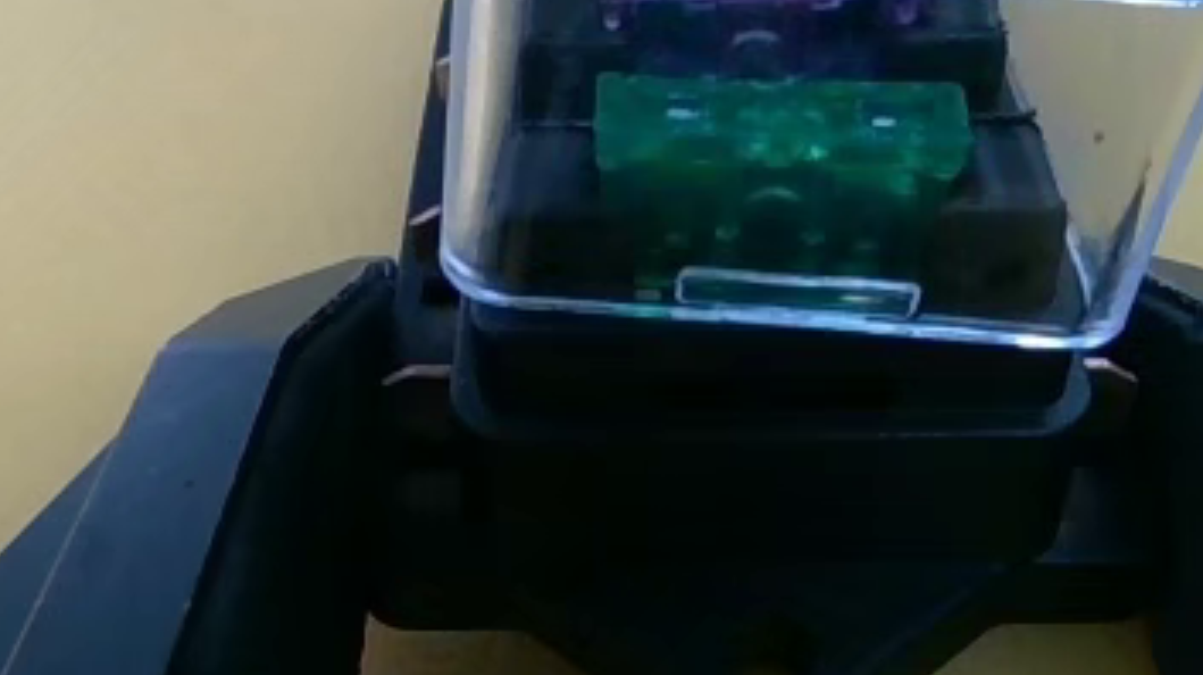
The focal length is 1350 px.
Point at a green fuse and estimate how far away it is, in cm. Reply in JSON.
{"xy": [799, 178], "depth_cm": 7.6}
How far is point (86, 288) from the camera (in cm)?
12.2
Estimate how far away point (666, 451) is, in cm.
7.7
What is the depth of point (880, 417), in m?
0.077
